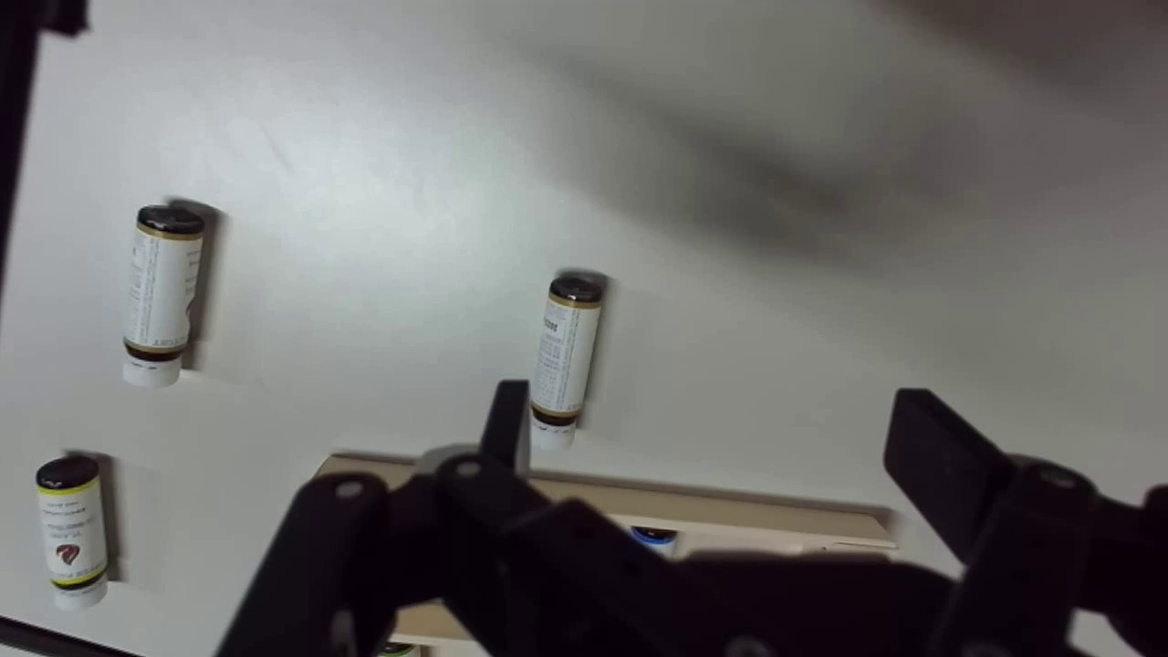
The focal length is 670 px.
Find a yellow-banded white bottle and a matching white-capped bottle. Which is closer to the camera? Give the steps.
Yellow-banded white bottle: at (70, 534), depth ~ 32.0 cm
Matching white-capped bottle: at (163, 293), depth ~ 27.8 cm
Depths: 27.8 < 32.0
Closer to the camera: matching white-capped bottle
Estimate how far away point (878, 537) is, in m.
0.339
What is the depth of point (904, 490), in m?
0.152
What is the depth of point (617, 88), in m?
0.272
